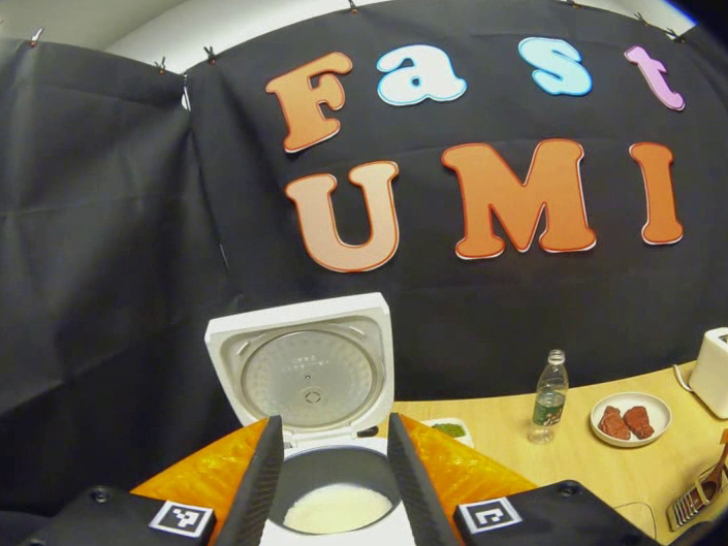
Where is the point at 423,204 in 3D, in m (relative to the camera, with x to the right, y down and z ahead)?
(0.147, -0.187, 0.776)

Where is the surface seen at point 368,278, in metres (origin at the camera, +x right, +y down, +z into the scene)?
(0.011, 0.015, 0.866)

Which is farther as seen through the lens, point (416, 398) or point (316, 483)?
point (416, 398)

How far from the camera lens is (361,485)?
0.439 m

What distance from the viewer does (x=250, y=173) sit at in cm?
93.6

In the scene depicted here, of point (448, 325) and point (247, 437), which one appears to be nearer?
point (247, 437)

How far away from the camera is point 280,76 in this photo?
83.7cm

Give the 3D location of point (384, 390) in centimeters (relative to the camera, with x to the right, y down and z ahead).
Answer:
(3.3, 19.3, 45.0)

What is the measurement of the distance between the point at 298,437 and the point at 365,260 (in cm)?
53.8

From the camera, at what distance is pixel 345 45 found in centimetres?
75.1

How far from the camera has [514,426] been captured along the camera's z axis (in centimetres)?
60.3

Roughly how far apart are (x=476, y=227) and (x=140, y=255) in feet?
2.695

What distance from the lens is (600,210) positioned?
2.077ft

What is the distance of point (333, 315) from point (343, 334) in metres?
0.038

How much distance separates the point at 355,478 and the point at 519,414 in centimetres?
43.1

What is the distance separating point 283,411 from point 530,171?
0.748 metres

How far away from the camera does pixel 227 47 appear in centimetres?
87.7

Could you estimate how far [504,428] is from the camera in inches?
23.86

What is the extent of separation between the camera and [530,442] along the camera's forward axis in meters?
0.536

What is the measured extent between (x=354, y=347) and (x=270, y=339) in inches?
4.34

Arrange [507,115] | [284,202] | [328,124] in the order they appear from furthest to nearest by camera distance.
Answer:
[284,202] → [328,124] → [507,115]

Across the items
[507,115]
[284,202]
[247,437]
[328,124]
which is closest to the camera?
[247,437]

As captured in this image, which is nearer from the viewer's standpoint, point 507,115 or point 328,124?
point 507,115
